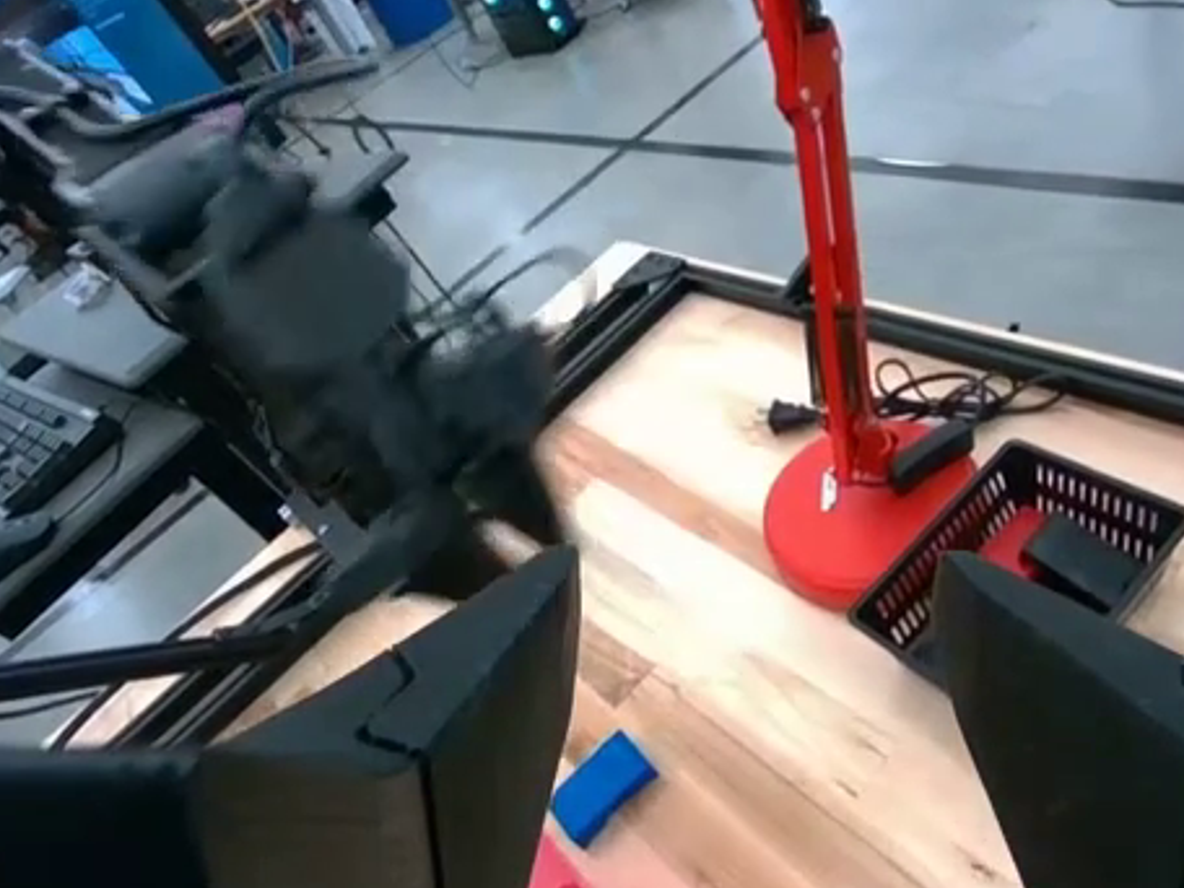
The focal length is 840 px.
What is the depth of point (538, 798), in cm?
8.7
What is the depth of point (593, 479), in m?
0.726
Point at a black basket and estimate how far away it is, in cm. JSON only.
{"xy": [1029, 479], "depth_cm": 51.0}
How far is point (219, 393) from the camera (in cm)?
100.3
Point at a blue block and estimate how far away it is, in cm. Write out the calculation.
Position in the image: (608, 777)
Endpoints: (562, 825), (638, 751)
Size in pixels = sqrt((638 - 562)**2 + (825 - 751)**2) = 106 px
True size ~ 6.1 cm
Distance = focal length * true size / size in pixels = 840 * 6.1 / 106 = 48.3 cm
